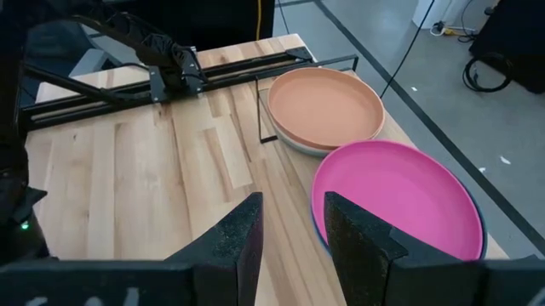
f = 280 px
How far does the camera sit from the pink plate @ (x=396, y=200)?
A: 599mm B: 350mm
B
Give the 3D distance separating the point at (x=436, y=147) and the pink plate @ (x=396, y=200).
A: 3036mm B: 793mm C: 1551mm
C
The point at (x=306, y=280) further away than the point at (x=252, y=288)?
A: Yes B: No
A
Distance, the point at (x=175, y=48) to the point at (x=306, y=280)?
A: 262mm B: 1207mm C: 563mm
C
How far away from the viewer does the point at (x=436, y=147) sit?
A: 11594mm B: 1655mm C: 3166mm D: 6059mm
B
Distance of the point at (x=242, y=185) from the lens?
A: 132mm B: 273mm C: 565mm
C
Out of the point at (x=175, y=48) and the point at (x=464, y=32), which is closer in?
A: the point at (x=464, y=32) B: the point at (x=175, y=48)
B
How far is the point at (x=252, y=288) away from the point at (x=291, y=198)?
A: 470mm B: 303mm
A
